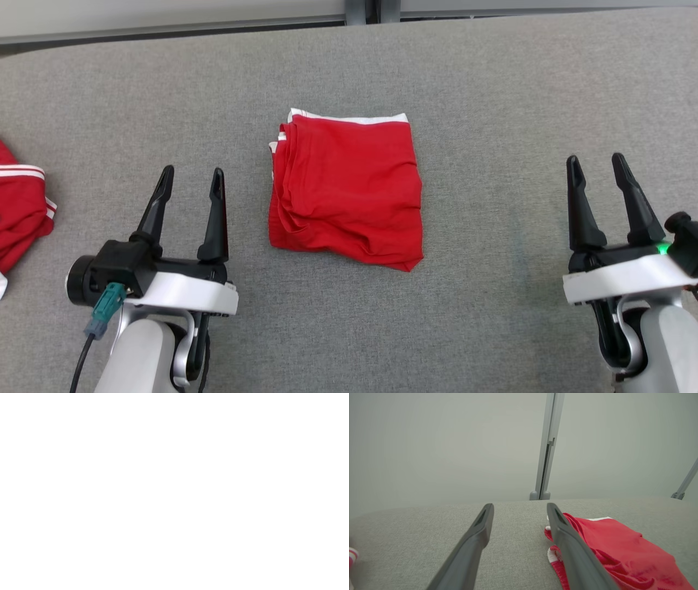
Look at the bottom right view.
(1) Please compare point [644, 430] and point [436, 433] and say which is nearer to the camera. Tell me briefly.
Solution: point [436, 433]
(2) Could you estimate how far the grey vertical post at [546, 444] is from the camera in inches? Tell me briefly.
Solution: About 24.2 in from the camera.
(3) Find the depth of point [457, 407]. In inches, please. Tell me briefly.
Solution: 19.2 in from the camera.
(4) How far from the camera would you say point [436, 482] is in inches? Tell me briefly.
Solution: Approximately 23.9 in.
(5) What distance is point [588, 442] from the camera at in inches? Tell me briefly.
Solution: 24.8 in.
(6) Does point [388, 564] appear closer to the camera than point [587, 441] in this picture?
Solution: Yes
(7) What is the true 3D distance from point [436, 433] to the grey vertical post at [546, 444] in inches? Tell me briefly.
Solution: Around 18.1 in, point to point.
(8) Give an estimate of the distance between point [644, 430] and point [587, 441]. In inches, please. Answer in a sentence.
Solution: They're about 12.1 in apart.
